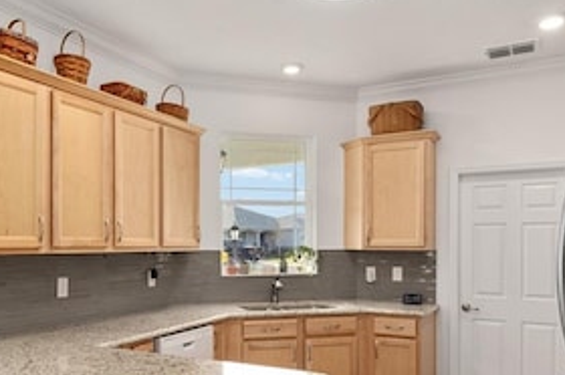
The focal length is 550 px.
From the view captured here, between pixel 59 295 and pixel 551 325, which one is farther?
pixel 551 325

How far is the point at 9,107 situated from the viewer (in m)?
2.63

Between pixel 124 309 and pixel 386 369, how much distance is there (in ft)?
6.93

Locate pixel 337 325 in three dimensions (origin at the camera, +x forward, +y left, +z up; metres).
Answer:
(4.39, -0.42, -1.13)

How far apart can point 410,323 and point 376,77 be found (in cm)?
212

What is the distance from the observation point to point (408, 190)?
4788mm

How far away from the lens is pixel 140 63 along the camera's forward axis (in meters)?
4.21

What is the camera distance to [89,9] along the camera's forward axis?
340cm

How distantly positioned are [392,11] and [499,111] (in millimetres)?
1671

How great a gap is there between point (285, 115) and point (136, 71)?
1464 mm

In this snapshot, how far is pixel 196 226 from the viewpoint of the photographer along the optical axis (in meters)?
4.22

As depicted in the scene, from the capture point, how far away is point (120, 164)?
11.1ft

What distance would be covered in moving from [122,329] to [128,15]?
197 centimetres

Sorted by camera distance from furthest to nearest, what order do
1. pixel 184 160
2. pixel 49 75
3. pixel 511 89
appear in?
pixel 511 89, pixel 184 160, pixel 49 75

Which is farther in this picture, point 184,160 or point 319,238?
point 319,238

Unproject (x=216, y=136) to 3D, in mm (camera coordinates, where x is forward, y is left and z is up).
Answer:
(4847, 601, 428)

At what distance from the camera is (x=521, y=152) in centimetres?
473

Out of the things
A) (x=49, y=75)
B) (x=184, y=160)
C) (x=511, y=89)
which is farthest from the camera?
(x=511, y=89)

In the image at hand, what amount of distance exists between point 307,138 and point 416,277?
1.57m

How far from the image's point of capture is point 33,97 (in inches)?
110

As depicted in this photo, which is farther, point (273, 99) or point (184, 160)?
point (273, 99)

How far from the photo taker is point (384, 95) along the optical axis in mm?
5249

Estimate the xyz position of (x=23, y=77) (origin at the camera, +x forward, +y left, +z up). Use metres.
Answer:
(2.73, 1.33, 0.55)
